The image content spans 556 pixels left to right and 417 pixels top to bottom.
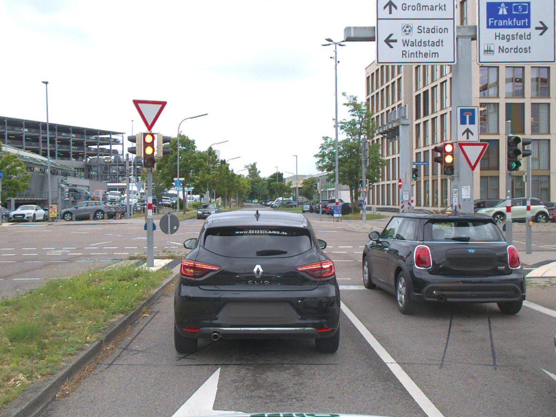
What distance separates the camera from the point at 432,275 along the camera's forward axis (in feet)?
25.4

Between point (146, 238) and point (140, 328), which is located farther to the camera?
point (146, 238)

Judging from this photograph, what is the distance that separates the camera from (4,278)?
11.7 m

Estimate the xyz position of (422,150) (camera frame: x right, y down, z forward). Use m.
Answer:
(18.07, -6.96, 70.61)

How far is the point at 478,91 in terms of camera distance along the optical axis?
57.0m

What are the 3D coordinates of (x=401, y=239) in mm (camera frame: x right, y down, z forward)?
(1904, 456, 8680)

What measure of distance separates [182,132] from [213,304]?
52.6 m

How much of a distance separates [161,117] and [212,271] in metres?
9.00

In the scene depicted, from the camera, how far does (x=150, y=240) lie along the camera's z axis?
76.2 feet

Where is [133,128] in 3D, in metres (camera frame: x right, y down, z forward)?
(-3.52, -1.85, 13.55)

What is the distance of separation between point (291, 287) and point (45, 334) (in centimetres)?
268

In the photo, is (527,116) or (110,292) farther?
(527,116)

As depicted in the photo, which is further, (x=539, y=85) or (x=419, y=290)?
(x=539, y=85)

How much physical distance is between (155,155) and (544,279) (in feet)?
192

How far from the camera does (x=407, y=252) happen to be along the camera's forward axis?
309 inches

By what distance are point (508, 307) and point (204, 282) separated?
490 cm

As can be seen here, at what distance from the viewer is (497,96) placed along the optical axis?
57.3 metres

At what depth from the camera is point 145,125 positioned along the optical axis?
13615 millimetres

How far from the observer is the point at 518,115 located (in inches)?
2268

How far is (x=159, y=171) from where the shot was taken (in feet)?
183

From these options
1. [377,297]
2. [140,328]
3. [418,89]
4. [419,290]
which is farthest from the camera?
[418,89]

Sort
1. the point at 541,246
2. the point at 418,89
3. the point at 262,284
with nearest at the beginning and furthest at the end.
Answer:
the point at 262,284 < the point at 541,246 < the point at 418,89

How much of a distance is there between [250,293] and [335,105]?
42.2m
